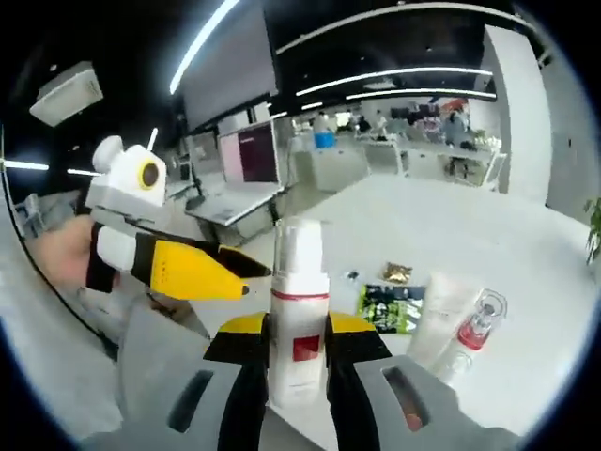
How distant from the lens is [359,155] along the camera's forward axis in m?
2.380

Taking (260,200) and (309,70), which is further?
(309,70)

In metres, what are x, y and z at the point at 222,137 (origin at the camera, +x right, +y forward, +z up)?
(-0.327, 0.763, 0.386)

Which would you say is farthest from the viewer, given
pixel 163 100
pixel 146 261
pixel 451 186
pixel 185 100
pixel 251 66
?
pixel 163 100

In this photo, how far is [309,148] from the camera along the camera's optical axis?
3156mm

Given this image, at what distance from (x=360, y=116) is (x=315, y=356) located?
204.22 inches

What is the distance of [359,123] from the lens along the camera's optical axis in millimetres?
4234

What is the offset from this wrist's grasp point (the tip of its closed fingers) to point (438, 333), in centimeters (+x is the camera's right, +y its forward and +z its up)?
(13.6, 2.0, -5.6)

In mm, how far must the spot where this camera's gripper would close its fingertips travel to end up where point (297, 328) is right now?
39

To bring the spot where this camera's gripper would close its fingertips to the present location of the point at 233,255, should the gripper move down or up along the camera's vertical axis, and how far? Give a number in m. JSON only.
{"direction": "up", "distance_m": 0.033}

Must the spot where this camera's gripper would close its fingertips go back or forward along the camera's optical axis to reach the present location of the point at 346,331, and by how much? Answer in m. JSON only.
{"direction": "back", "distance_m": 0.042}

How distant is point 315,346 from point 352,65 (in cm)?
469.8

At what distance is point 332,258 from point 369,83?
16.245ft

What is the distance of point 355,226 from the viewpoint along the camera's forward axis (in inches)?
24.67

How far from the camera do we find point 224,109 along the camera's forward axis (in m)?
0.567

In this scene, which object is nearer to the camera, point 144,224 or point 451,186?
point 144,224

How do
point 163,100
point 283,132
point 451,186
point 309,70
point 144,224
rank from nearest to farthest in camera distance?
1. point 144,224
2. point 451,186
3. point 163,100
4. point 309,70
5. point 283,132

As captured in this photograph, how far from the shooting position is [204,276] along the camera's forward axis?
0.089 meters

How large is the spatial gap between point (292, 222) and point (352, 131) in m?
4.930

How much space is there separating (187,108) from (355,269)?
3.281ft

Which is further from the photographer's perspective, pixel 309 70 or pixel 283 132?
pixel 283 132

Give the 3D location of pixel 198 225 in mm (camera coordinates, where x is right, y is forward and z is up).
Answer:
(-900, 1664, 4)

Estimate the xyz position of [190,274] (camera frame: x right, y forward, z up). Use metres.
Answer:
(-0.053, 0.086, -0.024)

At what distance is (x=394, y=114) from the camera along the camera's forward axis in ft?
12.321

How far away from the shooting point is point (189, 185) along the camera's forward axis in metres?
1.288

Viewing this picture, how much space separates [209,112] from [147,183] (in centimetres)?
66.6

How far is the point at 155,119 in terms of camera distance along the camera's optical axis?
2.361 m
